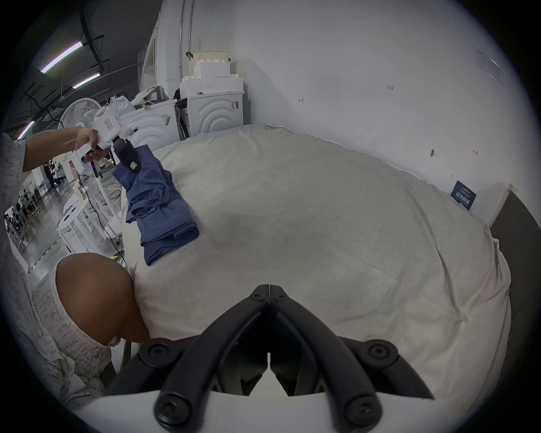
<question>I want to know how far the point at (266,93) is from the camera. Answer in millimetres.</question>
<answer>1178 millimeters</answer>
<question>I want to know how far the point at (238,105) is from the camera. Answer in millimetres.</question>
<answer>1255 millimeters</answer>
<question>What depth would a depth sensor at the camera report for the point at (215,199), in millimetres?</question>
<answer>411 millimeters</answer>
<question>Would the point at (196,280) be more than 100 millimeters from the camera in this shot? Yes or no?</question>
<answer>Yes</answer>
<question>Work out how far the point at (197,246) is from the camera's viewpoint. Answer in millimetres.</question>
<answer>297 millimeters</answer>
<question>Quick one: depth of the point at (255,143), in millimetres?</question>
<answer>788 millimeters</answer>
